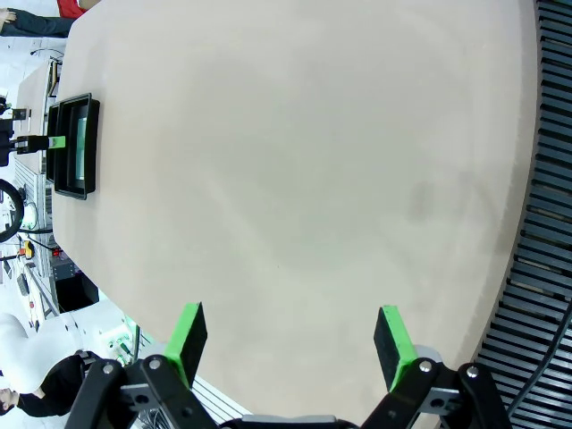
Depth check: which is nearer the camera, the point at (74, 68) or the point at (426, 293)? the point at (426, 293)
Please verify whether the lens is less than 9 cm from the point at (424, 88). no
Which is closer to where the photo was taken from, the point at (23, 126) or the point at (488, 215)? the point at (488, 215)
Next, the distance between the point at (74, 68) and the point at (23, 126). Measure in centimeters. 156.4 cm
Taking the point at (407, 57) as the reference, how far behind it is the point at (229, 223) in depth in centimeters? 11.8 cm
